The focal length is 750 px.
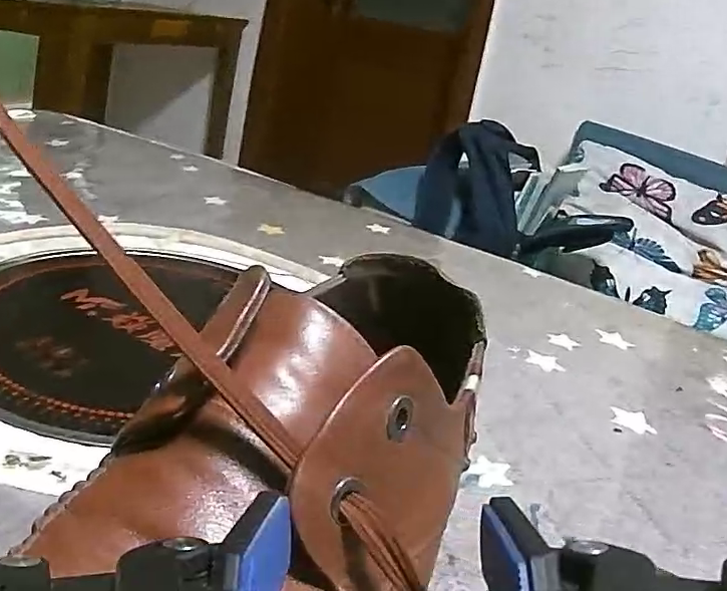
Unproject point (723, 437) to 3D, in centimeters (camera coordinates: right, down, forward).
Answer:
(20.9, 8.1, 39.1)

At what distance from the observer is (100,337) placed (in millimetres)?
376

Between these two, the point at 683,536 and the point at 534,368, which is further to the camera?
the point at 534,368

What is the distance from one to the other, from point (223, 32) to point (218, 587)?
2.654m

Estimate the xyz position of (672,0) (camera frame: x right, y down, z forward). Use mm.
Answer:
(845, -828, 1824)

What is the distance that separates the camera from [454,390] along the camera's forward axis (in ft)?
0.828

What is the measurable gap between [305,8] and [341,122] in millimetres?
450

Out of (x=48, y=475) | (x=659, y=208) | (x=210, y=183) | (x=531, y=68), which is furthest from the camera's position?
(x=531, y=68)

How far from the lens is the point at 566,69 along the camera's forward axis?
6.665 ft

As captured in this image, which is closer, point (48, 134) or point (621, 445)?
point (621, 445)

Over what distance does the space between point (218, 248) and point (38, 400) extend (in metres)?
0.240

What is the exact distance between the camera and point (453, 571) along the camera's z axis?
0.252m

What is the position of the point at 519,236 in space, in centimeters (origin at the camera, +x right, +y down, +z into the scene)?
(29.0, -11.1, 136.2)

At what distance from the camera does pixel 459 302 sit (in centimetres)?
28.2

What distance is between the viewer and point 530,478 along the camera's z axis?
12.60 inches

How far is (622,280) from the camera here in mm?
1616

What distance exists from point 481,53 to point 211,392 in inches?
84.32

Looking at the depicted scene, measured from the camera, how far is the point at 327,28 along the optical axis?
2651 millimetres

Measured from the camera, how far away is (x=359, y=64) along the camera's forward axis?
263.6 cm

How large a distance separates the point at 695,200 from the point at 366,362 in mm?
1715

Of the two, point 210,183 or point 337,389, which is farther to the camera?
point 210,183

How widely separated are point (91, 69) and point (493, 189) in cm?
216.3

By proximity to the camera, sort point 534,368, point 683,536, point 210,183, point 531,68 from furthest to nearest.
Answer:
point 531,68, point 210,183, point 534,368, point 683,536
